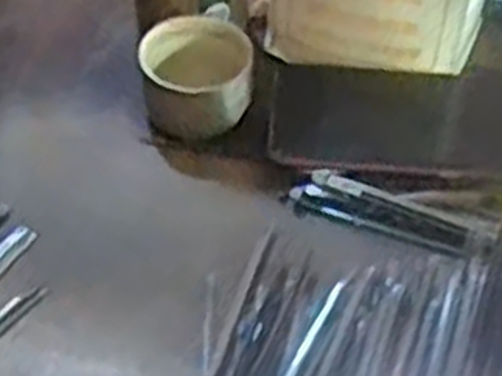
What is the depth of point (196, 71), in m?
0.588
